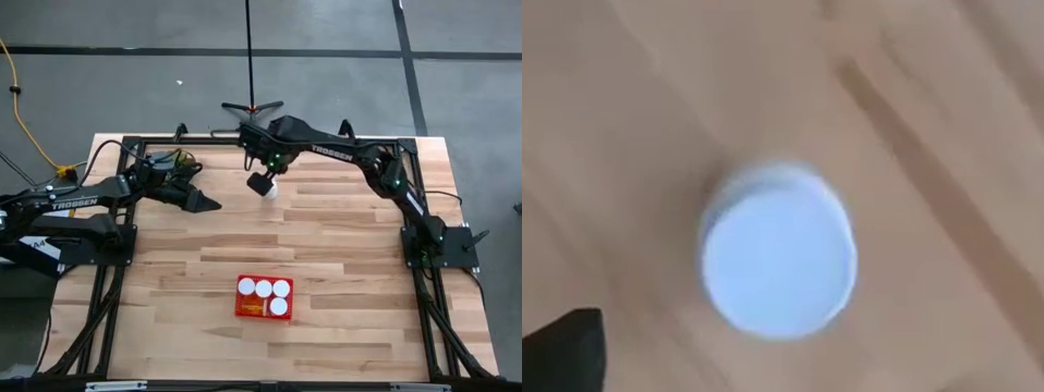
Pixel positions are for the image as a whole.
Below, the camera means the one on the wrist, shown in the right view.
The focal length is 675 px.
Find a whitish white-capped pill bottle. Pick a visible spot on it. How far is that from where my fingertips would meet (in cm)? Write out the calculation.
Where the fingertips would meet: pixel (833, 335), depth ~ 10.9 cm
Whitish white-capped pill bottle: pixel (777, 251), depth ~ 15.4 cm
Ahead = object depth - fingertip depth = 15.4 - 10.9 = 4.5 cm
Right of the fingertips ~ -0.8 cm
Down from the fingertips ~ -1.1 cm
Total distance = sqrt(ahead**2 + right**2 + down**2) = sqrt(4.5**2 + (-0.8)**2 + (-1.1)**2) = 4.7 cm
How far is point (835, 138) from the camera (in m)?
0.219
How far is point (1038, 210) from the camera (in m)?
0.225
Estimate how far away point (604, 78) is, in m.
0.215
